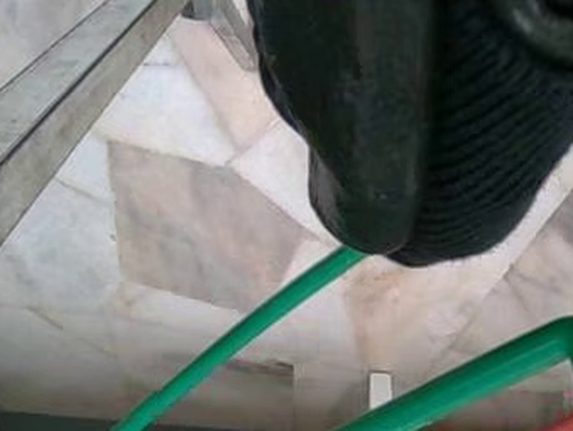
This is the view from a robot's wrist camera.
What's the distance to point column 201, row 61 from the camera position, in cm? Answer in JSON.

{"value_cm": 84.7}

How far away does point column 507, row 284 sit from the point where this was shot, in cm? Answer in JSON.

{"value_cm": 100.1}

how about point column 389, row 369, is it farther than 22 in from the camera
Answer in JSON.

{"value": true}

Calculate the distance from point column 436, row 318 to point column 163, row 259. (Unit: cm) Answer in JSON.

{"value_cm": 42.4}

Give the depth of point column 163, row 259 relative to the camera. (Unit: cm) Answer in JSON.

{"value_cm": 101.7}

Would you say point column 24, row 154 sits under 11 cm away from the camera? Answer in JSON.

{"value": false}

